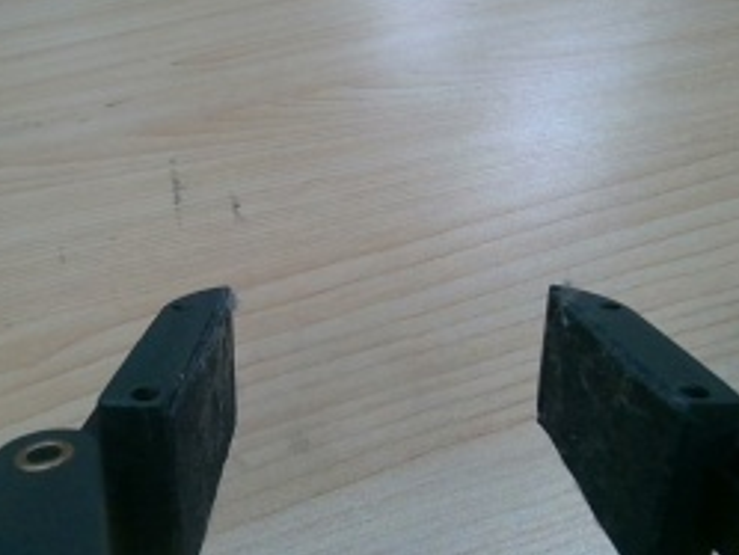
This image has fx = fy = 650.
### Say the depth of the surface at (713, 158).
0.246 m

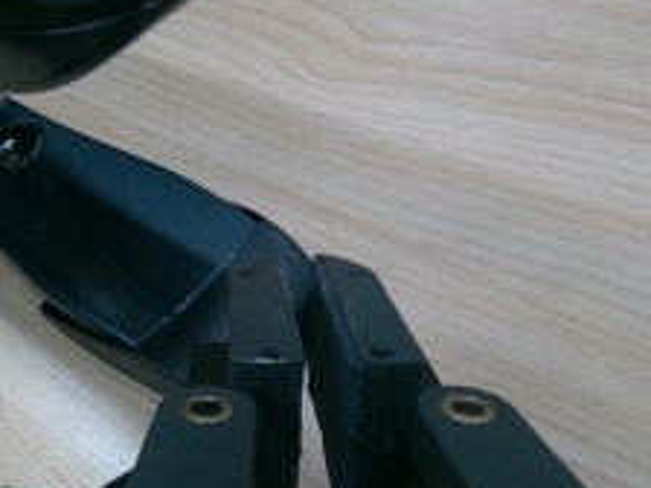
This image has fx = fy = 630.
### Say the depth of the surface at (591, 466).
0.126 m

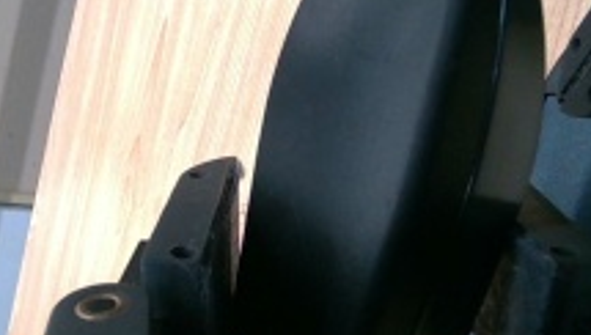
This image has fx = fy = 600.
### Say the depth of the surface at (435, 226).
0.065 m

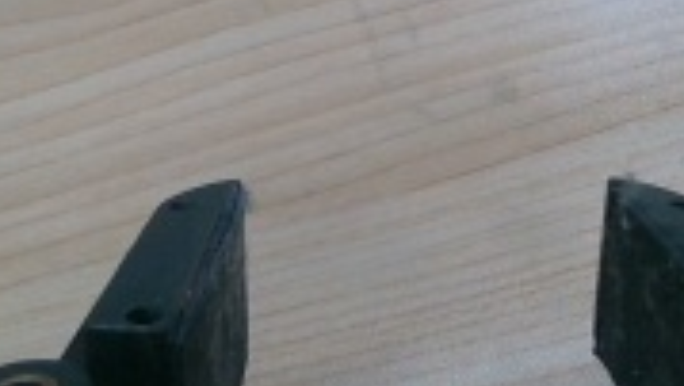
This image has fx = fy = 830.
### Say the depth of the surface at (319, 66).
0.169 m

